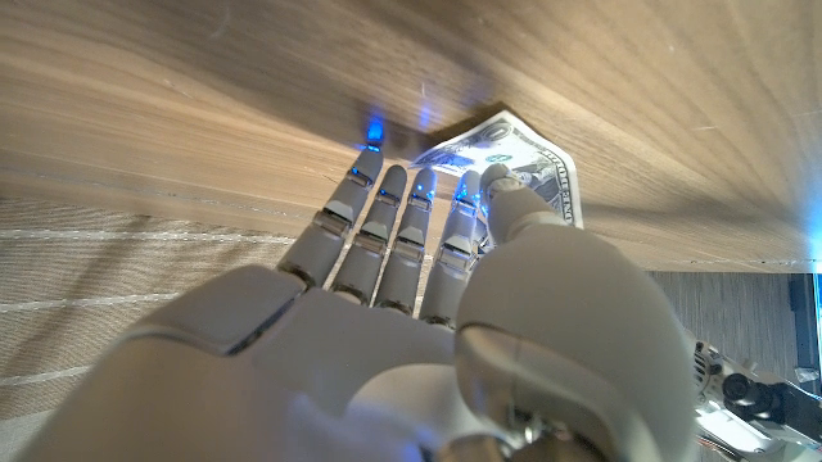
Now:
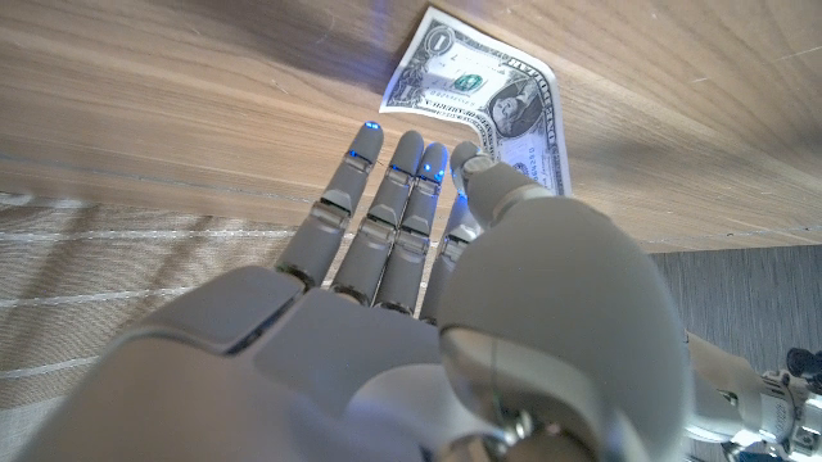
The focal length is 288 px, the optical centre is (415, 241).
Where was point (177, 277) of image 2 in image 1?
[104, 285]
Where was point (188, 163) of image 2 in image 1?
[95, 164]
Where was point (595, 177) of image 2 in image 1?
hidden
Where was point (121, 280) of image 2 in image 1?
[28, 288]
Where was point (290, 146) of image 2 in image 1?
[220, 157]
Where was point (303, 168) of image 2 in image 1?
[243, 179]
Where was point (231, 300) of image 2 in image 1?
on the gripper
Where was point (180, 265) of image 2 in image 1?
[108, 271]
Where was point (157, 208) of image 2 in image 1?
[79, 205]
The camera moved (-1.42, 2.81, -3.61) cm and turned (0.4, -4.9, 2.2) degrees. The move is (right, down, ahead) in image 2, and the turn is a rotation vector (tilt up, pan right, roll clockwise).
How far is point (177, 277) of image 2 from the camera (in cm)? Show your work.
Match in image 1: (104, 285)
Lens distortion: small
With the camera's turn undone = (104, 285) rotated by (-0.4, 4.9, -2.2) degrees = (154, 294)
Disparity in x = 154 - 177 = -23 px
Pixels from centre = 154 - 415 = -261 px
Depth = (focal length · move right - pixels from centre · move ahead) / disparity = (288 · (-1.42) - (-261) · (-3.61)) / (-23) = (-408.96 - 942.21) / (-23) = -1351.17 / (-23) = 58.7 cm
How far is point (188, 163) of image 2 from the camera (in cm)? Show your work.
Match in image 1: (95, 164)
Lens distortion: small
With the camera's turn undone = (95, 164) rotated by (-0.4, 4.9, -2.2) degrees = (143, 183)
Disparity in x = 143 - 188 = -45 px
Pixels from centre = 143 - 415 = -272 px
Depth = (focal length · move right - pixels from centre · move ahead) / disparity = (288 · (-1.42) - (-272) · (-3.61)) / (-45) = (-408.96 - 981.92) / (-45) = -1390.88 / (-45) = 30.9 cm
